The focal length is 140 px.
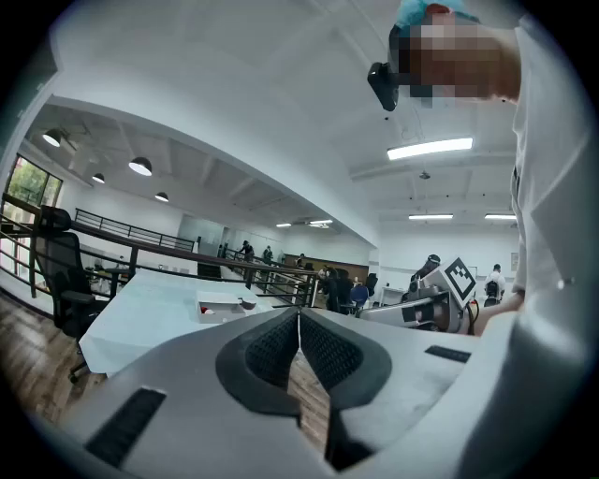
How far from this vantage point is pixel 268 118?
178.2cm

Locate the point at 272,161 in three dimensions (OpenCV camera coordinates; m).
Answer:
(-0.370, -1.118, 1.879)

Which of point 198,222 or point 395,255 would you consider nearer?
point 395,255

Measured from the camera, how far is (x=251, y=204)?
6762 mm

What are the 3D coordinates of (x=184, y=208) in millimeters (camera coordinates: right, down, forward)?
(-5066, -1359, 5251)

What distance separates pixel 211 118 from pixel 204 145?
39.2 centimetres

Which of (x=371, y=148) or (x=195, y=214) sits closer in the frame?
(x=371, y=148)

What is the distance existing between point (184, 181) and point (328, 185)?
6.307 metres

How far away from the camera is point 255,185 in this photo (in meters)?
5.236

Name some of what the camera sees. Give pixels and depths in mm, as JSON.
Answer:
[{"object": "box", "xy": [220, 306], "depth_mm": 748}]

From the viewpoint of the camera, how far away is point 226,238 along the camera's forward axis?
6558mm

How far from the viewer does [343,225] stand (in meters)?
3.333

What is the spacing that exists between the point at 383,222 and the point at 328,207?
369.1 cm

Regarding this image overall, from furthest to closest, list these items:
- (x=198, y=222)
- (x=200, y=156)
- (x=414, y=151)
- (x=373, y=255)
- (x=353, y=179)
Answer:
(x=198, y=222), (x=373, y=255), (x=200, y=156), (x=353, y=179), (x=414, y=151)

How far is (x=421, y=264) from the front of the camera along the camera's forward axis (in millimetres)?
3985

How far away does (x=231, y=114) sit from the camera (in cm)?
140.5

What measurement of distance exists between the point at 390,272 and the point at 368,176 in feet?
11.990

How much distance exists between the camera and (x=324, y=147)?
268.0 cm
